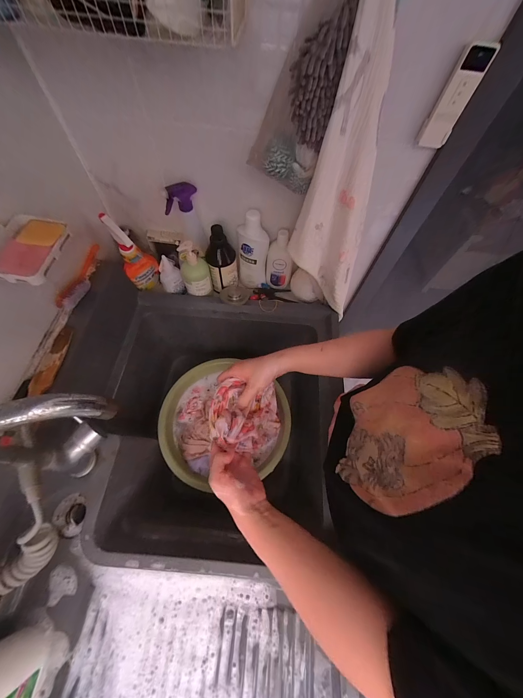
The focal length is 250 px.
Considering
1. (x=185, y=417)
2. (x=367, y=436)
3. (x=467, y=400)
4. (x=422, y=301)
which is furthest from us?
(x=422, y=301)

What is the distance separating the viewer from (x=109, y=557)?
15.76 inches

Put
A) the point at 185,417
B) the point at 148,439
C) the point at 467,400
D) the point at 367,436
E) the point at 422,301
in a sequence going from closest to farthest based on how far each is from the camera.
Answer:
the point at 467,400 → the point at 367,436 → the point at 148,439 → the point at 185,417 → the point at 422,301

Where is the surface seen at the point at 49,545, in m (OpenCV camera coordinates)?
(-0.290, 0.269, 0.338)

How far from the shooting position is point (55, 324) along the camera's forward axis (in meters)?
0.515

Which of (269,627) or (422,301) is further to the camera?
(422,301)

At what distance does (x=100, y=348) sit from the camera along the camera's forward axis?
601mm

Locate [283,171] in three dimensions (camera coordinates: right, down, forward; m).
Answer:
(0.043, -0.346, 0.482)

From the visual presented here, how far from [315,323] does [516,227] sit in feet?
4.897

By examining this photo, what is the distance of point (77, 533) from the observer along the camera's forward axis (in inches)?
17.16

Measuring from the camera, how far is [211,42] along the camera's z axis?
291 millimetres

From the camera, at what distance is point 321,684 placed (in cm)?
35.7

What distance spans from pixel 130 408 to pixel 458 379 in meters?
0.708

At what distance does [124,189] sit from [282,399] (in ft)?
2.122

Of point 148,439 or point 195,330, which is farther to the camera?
point 195,330

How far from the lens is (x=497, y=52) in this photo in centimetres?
35.2

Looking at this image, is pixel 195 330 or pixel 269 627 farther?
pixel 195 330

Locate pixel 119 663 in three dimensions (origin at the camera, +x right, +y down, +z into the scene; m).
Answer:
(-0.203, 0.450, 0.354)

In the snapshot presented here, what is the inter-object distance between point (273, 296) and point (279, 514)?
587 mm

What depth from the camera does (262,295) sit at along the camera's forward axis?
2.506 ft

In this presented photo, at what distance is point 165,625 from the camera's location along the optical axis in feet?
1.235

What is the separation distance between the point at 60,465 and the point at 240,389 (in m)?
0.305

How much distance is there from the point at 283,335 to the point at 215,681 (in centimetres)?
66.0
